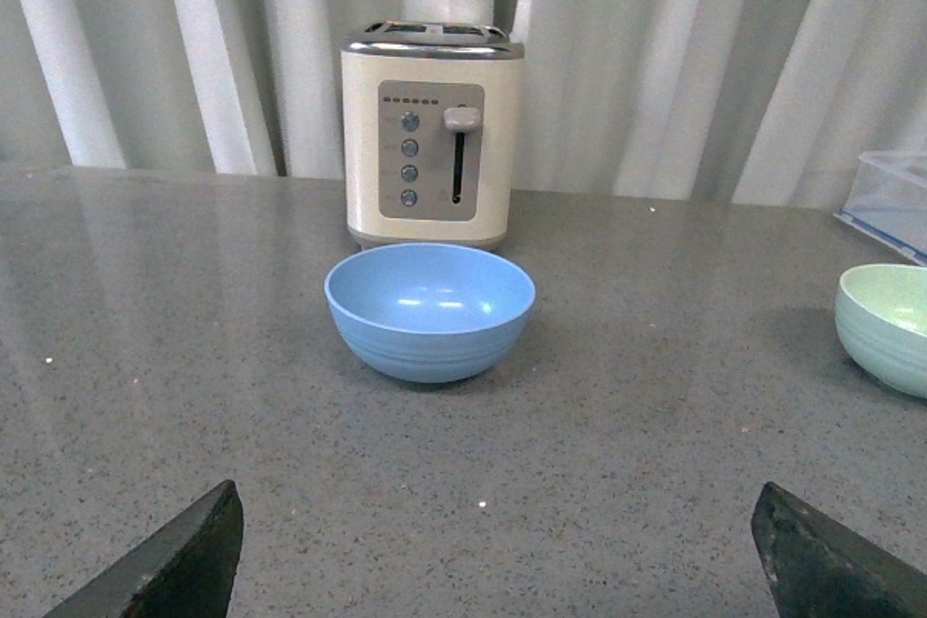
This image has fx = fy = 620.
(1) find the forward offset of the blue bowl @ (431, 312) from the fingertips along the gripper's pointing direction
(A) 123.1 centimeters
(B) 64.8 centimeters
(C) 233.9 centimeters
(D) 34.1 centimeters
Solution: (D)
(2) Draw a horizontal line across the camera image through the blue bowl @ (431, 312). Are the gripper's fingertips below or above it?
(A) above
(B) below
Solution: (B)
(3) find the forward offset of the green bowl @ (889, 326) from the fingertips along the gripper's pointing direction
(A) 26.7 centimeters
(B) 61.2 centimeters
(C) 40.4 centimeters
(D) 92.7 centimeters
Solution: (A)
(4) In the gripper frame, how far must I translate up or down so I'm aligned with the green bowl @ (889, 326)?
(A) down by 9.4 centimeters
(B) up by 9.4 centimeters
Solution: (A)
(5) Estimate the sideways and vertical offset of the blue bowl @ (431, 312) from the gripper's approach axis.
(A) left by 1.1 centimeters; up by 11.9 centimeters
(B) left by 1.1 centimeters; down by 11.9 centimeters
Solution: (B)
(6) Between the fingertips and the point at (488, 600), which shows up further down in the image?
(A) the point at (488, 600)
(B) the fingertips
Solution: (A)
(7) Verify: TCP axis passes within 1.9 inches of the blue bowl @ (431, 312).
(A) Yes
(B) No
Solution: (B)
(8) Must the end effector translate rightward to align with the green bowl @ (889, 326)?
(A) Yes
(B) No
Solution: (A)
